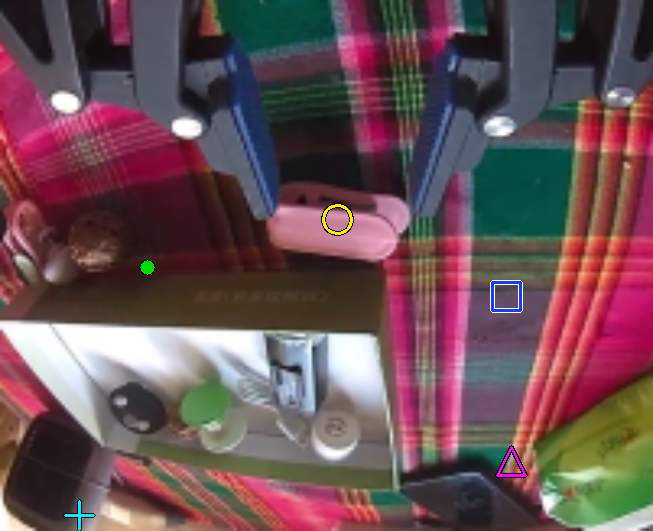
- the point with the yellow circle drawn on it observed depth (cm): 13.1
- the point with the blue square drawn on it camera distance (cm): 16.4
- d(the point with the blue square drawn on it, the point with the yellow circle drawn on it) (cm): 8.4
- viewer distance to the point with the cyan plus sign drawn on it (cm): 28.0
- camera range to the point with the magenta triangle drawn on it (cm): 24.6
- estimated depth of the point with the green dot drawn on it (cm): 19.4
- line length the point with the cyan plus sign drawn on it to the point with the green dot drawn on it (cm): 27.6
